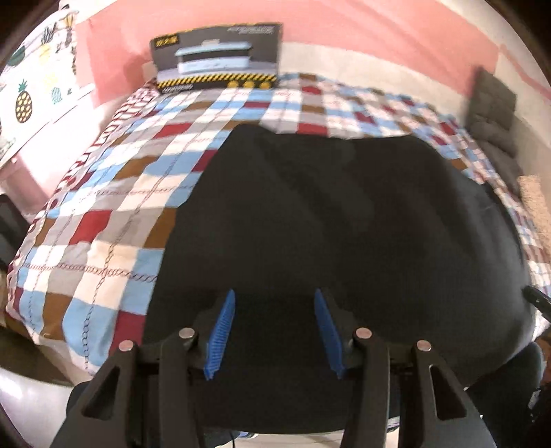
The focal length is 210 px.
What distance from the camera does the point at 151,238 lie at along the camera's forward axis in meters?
0.22

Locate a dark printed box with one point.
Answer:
(216, 55)

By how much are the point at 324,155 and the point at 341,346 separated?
20.1 centimetres

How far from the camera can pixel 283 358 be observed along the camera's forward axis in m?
0.11

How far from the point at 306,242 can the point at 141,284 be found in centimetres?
17.0

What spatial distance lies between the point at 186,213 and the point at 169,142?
0.29m

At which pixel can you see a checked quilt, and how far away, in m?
(114, 206), 0.251 m

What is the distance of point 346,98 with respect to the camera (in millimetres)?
570

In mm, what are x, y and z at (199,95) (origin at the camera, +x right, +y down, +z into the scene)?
(-223, -430, 516)

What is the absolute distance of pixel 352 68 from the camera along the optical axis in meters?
0.61

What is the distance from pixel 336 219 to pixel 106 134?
2.132 feet

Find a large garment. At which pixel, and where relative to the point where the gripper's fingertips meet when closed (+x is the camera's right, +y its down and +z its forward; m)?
(338, 220), offset (0.054, -0.048, 0.037)

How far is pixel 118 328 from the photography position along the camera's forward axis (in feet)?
0.51

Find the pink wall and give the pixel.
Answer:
[344, 24]

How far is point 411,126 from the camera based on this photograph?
0.54 metres

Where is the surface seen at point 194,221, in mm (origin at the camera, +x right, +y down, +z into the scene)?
(-64, -13, 166)

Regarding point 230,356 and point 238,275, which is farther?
point 238,275

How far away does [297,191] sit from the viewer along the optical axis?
18.5 centimetres

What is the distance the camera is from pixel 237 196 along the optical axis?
0.18m

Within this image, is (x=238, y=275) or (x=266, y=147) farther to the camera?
(x=266, y=147)

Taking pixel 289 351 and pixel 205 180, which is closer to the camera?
pixel 289 351
